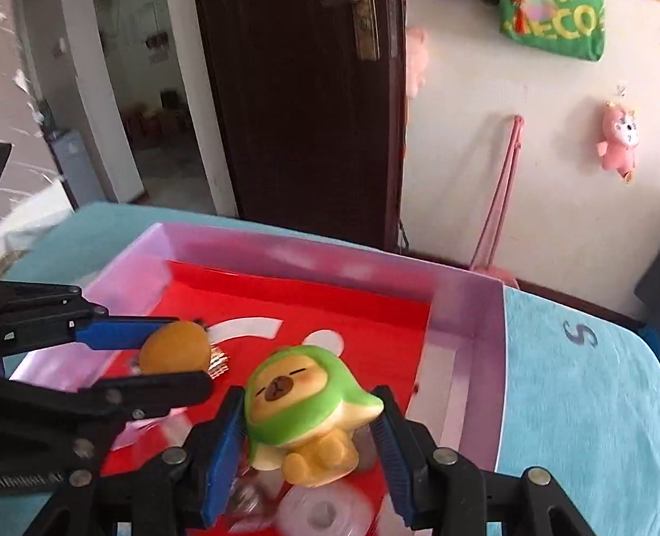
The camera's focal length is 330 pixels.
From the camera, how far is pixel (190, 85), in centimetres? Roughly 122.8 cm from the viewpoint.
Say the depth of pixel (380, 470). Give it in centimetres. Close to 17.4 cm.
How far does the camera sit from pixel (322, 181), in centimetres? Estimated at 106.7 cm.
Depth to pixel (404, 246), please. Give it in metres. It's roughly 1.379 m from the lens.
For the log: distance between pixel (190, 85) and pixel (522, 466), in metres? Close to 1.618 m.
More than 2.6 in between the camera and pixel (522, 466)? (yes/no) yes
